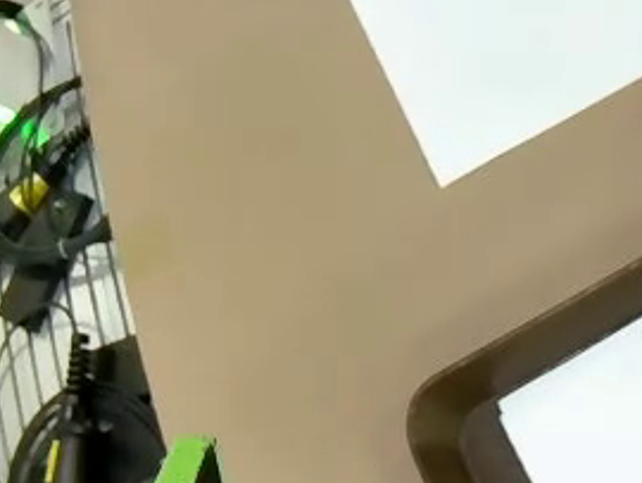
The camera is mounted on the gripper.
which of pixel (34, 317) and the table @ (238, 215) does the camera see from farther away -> pixel (34, 317)
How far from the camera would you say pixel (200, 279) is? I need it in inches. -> 23
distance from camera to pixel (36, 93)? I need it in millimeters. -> 969
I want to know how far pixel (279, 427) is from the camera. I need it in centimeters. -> 53
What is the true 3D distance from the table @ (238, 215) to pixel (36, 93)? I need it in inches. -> 19
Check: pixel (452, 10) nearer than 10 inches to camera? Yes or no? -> No
